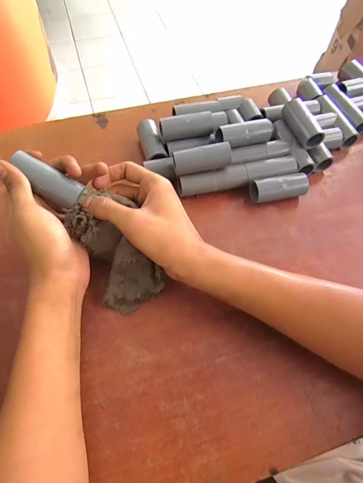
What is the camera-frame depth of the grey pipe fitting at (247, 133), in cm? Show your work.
Opposite edges: (216, 139), (273, 129)
Actual size parallel to the image plane ≈ 7.6 cm
Apparent size = √((273 − 216)² + (139 − 129)²) = 58 px
Focal length ≈ 300 px
Distance = focal length × actual size / apparent size = 300 × 7.6 / 58 = 39.3 cm
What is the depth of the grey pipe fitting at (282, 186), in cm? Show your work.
Opposite edges: (249, 193), (309, 183)
Actual size parallel to the image plane ≈ 7.8 cm
Apparent size = √((309 − 249)² + (193 − 183)²) = 61 px
Distance = focal length × actual size / apparent size = 300 × 7.8 / 61 = 38.4 cm
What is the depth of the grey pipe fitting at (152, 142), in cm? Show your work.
Opposite edges: (143, 120), (157, 159)
Actual size parallel to the image plane ≈ 5.8 cm
Apparent size = √((157 − 143)² + (159 − 120)²) = 41 px
Distance = focal length × actual size / apparent size = 300 × 5.8 / 41 = 42.4 cm
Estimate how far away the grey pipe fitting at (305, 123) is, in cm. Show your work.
Opposite edges: (288, 102), (317, 145)
Actual size parallel to the image plane ≈ 7.1 cm
Apparent size = √((317 − 288)² + (145 − 102)²) = 52 px
Distance = focal length × actual size / apparent size = 300 × 7.1 / 52 = 41.0 cm
